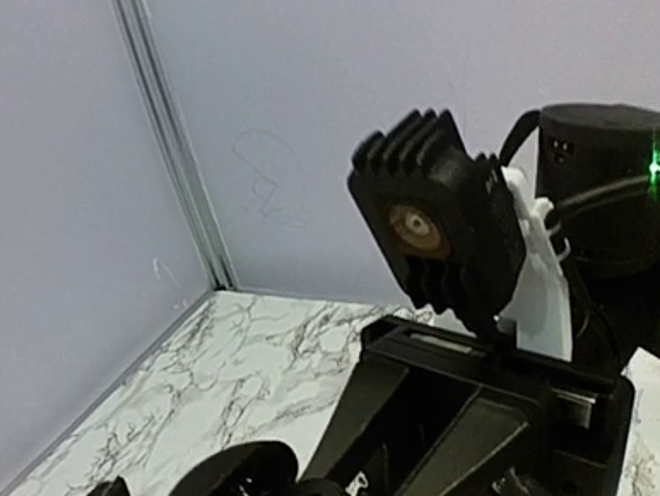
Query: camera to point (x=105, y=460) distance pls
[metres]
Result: 0.629 metres
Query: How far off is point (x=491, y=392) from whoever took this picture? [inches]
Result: 6.3 inches
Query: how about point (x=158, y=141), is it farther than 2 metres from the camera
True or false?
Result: false
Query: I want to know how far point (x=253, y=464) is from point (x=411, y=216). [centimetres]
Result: 7.3 centimetres
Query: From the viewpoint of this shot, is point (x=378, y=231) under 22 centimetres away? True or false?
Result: true
